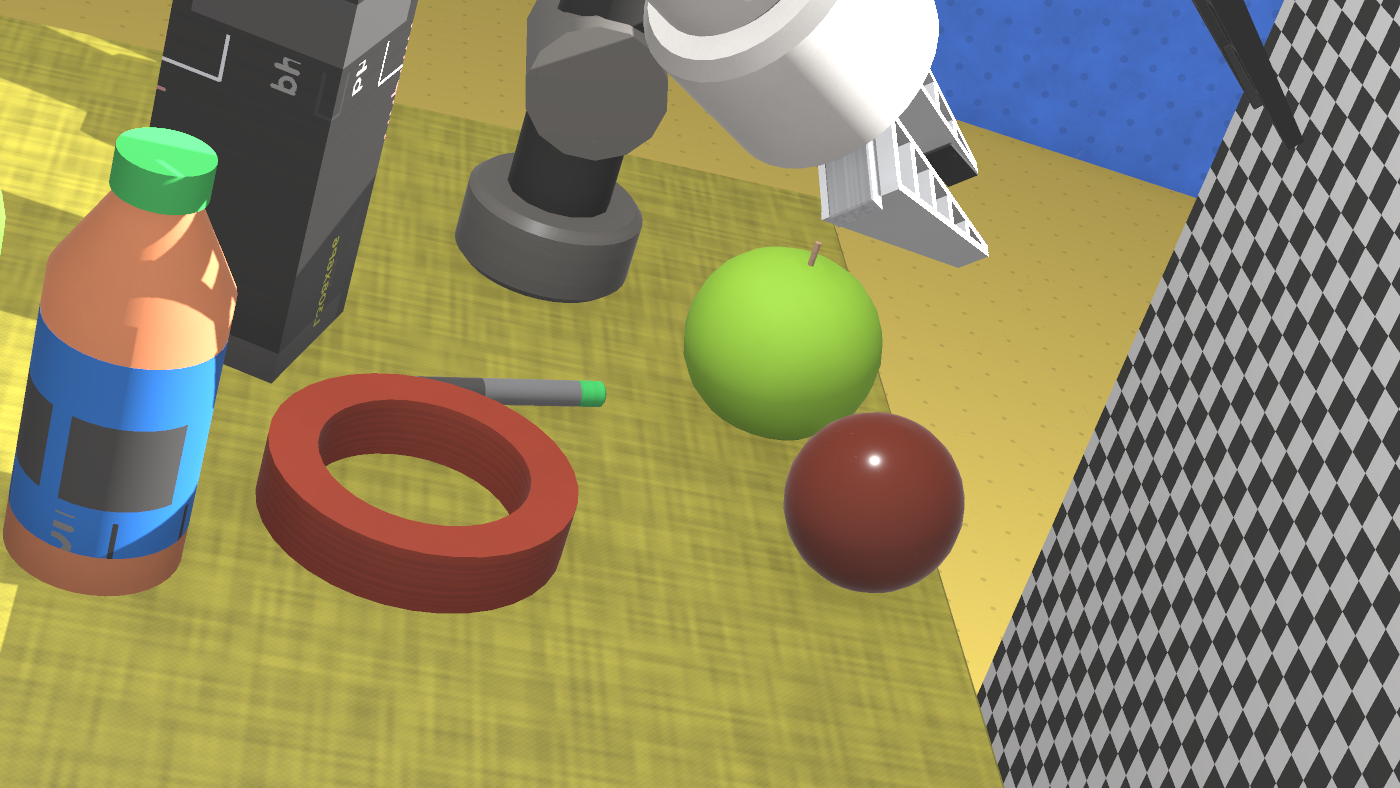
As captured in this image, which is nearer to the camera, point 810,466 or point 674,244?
point 810,466

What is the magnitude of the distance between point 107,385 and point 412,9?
226mm

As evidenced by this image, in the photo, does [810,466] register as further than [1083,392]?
No

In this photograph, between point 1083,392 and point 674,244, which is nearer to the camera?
point 674,244

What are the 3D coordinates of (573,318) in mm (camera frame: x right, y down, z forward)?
(-53, -32, 974)

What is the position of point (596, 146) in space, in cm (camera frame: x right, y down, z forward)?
(-4.3, -10.2, 94.6)

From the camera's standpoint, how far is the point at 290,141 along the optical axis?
0.817 metres

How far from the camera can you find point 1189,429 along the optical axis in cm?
114.1

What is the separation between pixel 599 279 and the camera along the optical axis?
3.215 ft

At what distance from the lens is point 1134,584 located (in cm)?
116.8

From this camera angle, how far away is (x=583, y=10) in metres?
0.931

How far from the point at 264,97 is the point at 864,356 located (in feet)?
0.830

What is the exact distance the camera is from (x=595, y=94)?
36.78 inches

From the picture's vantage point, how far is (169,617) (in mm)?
733

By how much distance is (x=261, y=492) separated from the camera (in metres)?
0.792

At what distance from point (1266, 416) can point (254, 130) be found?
19.59 inches

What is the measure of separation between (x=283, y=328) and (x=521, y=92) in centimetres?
206.8
